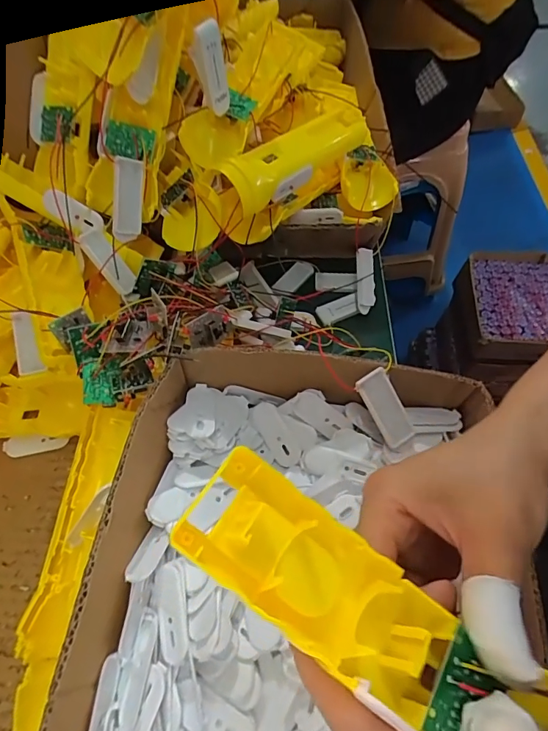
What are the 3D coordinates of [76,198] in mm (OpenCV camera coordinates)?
(-152, -128, 332)

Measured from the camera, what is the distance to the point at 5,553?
0.309 metres

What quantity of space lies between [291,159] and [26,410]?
0.984 ft

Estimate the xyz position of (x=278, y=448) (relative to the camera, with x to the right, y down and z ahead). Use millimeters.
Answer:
(3, 60, 309)

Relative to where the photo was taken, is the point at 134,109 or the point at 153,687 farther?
the point at 134,109

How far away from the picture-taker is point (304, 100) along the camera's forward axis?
1.402ft

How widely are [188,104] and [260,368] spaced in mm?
267

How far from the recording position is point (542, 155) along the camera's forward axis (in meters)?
1.862

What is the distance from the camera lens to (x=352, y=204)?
1.306 feet

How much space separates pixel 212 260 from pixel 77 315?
161 millimetres

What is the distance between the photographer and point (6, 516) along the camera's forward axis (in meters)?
0.322

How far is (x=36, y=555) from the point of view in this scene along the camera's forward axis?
12.15 inches

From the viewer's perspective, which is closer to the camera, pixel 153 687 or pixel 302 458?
pixel 153 687

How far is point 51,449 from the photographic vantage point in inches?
13.59

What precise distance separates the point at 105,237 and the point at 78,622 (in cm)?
25.7

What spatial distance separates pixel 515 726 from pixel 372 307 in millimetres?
318

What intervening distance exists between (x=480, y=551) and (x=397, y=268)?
1073mm

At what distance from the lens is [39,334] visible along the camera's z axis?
0.999 ft

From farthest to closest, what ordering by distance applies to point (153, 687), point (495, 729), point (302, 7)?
point (302, 7), point (153, 687), point (495, 729)

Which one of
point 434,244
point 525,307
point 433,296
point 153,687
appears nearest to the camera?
point 153,687

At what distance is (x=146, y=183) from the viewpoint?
32.5 centimetres

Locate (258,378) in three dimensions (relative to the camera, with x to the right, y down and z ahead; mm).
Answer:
(-11, 9, 309)

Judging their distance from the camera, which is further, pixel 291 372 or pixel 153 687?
pixel 291 372
